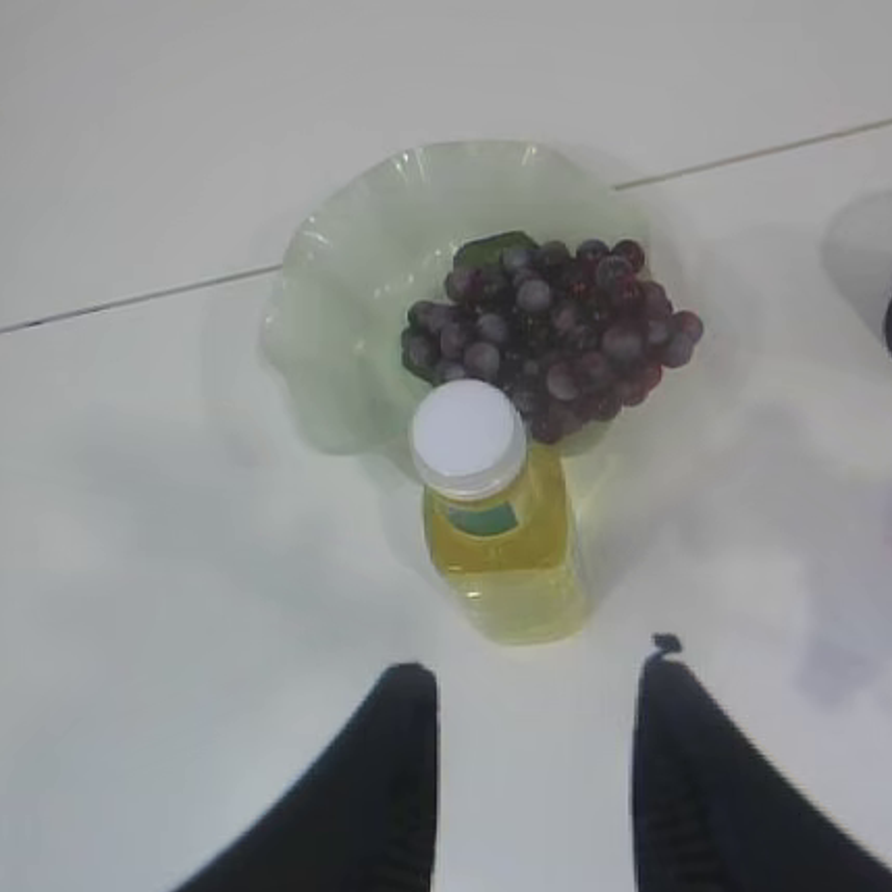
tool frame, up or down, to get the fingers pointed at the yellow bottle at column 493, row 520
down
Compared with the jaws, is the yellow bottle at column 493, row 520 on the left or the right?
left
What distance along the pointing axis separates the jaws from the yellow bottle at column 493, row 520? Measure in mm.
260
